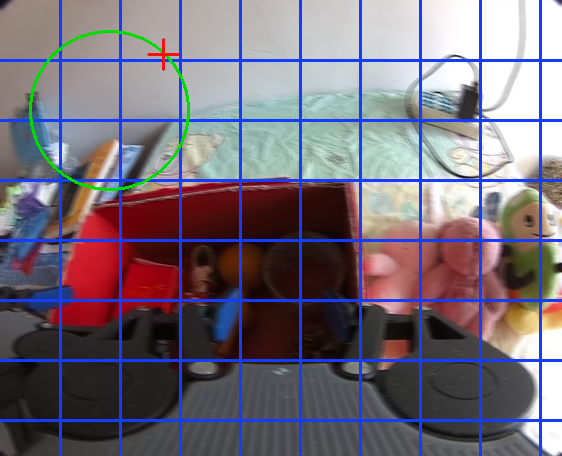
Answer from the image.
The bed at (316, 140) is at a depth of 447 millimetres.
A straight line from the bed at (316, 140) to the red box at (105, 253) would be 380 millimetres long.
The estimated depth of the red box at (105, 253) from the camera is 271 millimetres.
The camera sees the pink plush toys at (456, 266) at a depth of 193 millimetres.
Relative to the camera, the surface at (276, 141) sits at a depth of 460 millimetres.
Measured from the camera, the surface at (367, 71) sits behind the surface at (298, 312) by 240 millimetres.
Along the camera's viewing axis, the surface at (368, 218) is 335 millimetres out.
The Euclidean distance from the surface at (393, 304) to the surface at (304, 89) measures 499 millimetres.
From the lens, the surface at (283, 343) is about 259 millimetres away.
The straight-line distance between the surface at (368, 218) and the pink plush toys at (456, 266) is 155 millimetres.
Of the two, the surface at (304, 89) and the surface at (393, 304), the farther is the surface at (304, 89).
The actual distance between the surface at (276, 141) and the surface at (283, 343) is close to 345 millimetres.
